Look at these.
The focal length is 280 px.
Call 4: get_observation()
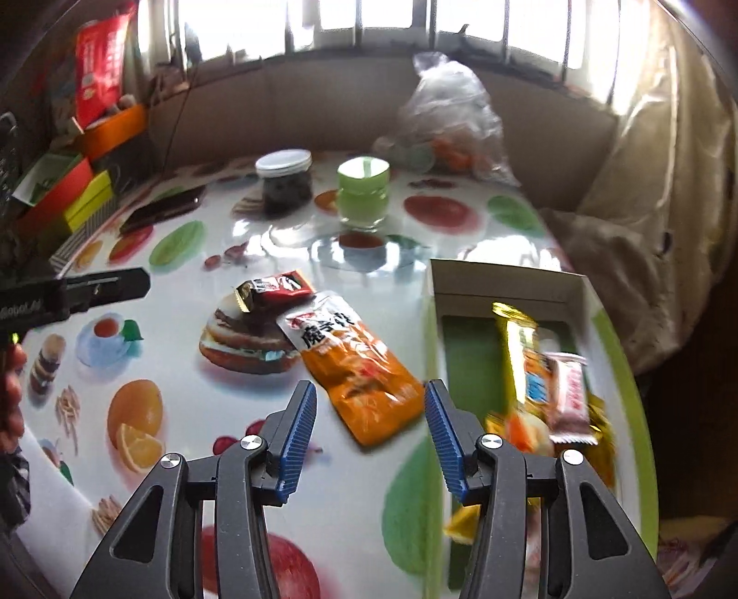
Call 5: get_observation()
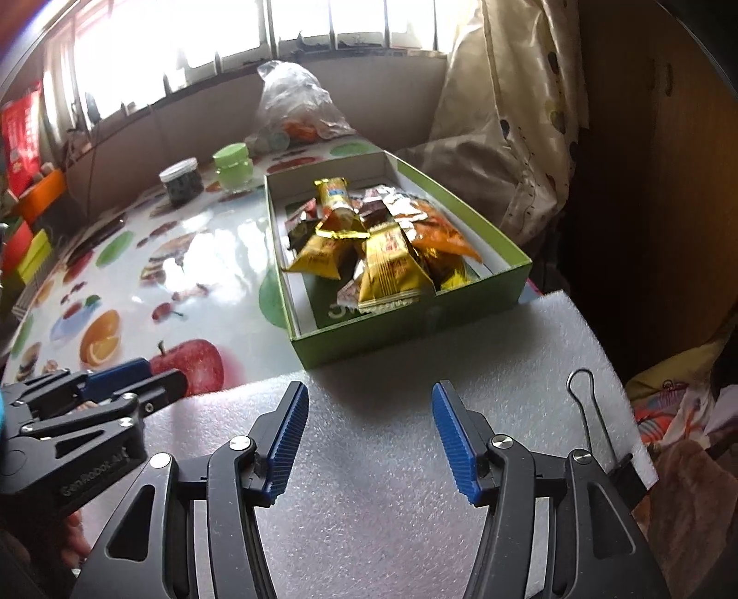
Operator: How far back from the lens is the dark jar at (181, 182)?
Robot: ~351 millimetres
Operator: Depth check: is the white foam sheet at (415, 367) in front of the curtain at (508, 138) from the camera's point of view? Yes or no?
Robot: Yes
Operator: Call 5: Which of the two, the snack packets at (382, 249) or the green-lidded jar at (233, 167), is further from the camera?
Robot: The green-lidded jar
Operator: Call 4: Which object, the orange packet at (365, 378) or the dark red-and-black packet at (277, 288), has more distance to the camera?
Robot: The dark red-and-black packet
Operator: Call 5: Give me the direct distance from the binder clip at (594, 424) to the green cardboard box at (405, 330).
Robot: ~121 millimetres
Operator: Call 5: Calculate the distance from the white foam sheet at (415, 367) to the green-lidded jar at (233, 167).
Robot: ~374 millimetres
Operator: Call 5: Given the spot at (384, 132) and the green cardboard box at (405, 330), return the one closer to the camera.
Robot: The green cardboard box at (405, 330)
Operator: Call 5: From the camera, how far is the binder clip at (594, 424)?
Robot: ~108 millimetres
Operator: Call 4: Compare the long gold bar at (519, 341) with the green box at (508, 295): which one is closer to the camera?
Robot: The long gold bar
